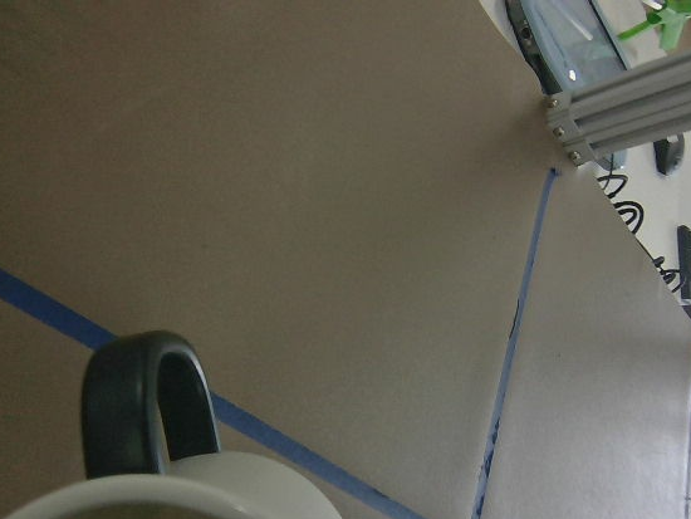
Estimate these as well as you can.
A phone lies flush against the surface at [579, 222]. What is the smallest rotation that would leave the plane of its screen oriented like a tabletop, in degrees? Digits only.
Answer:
0
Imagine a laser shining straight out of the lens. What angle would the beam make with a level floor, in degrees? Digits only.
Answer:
45
